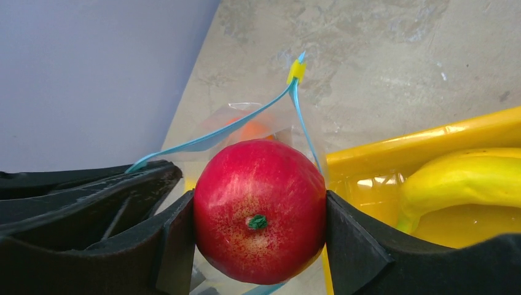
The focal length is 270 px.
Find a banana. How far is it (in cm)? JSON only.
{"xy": [472, 176], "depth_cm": 18.4}
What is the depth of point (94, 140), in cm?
48.4
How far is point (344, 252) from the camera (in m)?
0.100
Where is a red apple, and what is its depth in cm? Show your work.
Position in the image: (259, 193)
Edges: (194, 212), (325, 212)
Apparent size = 325 - 194 = 131 px
Real size ≈ 6.1 cm
Depth = focal length * real size / apparent size = 270 * 6.1 / 131 = 12.6 cm
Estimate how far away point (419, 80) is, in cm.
28.2
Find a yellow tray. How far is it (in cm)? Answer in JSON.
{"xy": [370, 167], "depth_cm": 27.0}
